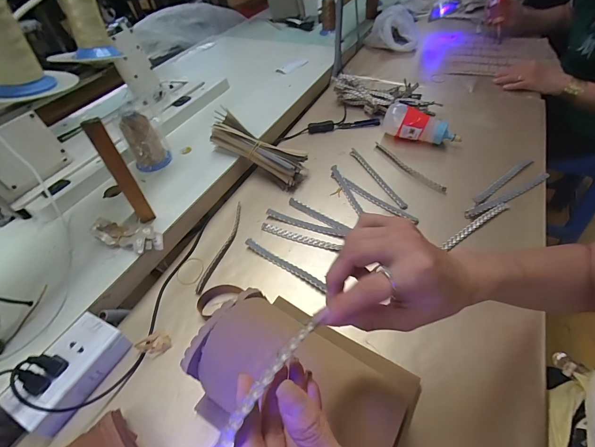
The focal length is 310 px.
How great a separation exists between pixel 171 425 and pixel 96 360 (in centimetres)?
12.4

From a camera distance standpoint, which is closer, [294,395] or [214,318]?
[294,395]

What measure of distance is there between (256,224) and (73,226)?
0.310 m

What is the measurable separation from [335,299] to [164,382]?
303 millimetres

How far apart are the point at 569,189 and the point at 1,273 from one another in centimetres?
177.8

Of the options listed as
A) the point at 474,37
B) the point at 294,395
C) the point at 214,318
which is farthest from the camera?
the point at 474,37

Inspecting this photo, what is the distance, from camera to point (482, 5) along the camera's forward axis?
3.695ft

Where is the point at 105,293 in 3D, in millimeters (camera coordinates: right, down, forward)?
(-276, 101, 467)

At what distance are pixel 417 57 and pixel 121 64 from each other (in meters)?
0.809

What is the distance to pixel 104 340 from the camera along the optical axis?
16.13 inches

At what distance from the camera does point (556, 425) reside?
343 millimetres

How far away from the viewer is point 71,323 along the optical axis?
0.432m

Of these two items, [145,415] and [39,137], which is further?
[39,137]

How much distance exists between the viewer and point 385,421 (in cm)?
26.0

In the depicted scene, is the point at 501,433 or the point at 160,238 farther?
the point at 160,238

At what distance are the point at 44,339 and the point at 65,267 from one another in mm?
118

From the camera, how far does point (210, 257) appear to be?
20.52 inches

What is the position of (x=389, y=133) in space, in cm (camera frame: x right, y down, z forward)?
(20.1, -19.6, 67.6)

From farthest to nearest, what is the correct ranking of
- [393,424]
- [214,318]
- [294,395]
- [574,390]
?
[574,390], [214,318], [393,424], [294,395]

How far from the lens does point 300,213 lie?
1.837 ft

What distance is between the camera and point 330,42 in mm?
992

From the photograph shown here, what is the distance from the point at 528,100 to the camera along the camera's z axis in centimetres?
72.5

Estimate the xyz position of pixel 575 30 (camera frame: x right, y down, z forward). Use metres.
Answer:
(0.809, -0.563, 0.876)
